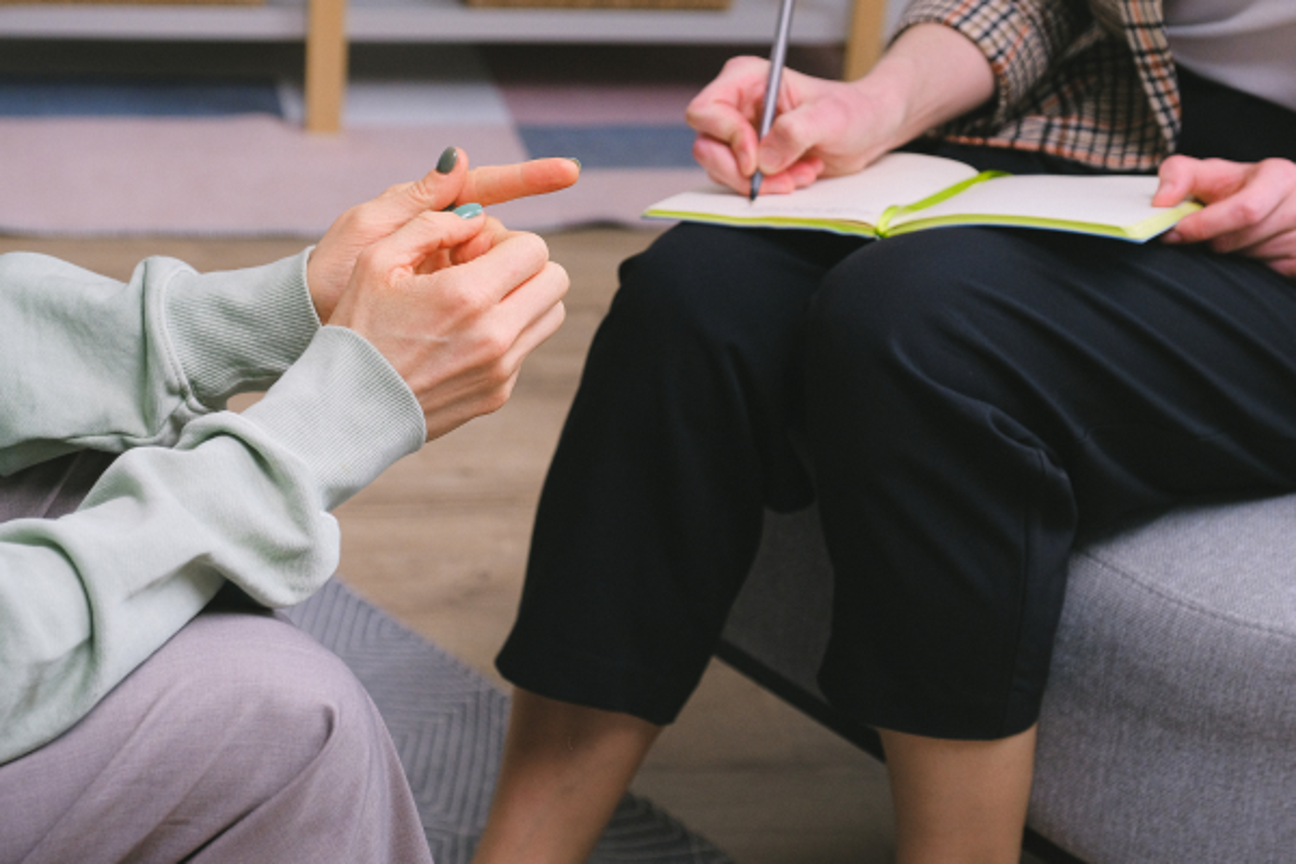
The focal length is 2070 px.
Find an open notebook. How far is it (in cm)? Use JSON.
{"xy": [938, 201], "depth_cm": 115.0}
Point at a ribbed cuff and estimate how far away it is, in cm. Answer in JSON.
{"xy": [342, 413], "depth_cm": 86.7}
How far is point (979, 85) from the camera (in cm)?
125.7
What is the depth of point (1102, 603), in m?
1.035
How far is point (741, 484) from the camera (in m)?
1.104
